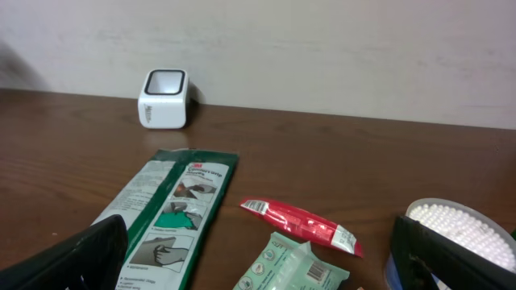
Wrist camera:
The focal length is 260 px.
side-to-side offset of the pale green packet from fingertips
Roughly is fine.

3 centimeters right

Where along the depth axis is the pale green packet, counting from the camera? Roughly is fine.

23 centimeters

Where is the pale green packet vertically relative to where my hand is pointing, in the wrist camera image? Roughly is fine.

13 centimeters down

